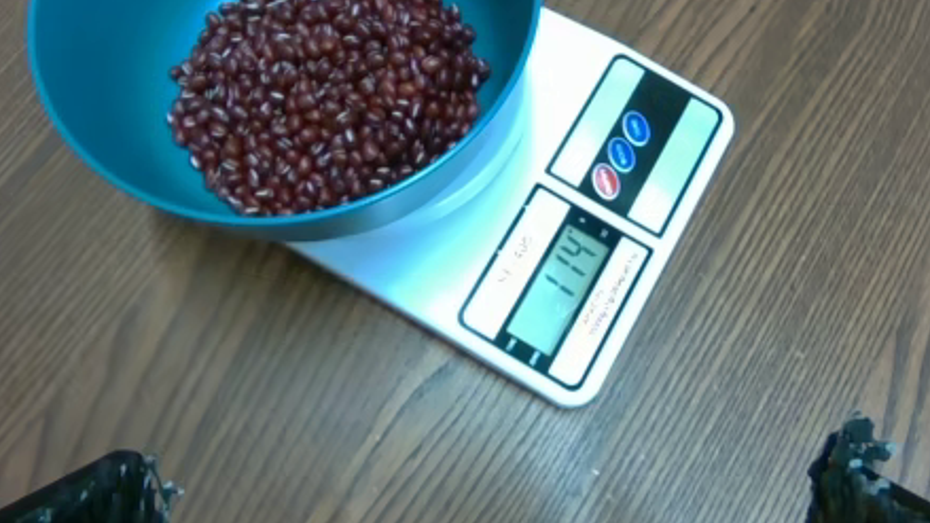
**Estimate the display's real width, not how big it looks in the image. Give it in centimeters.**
2.0 centimetres

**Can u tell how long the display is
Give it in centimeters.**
5.0 centimetres

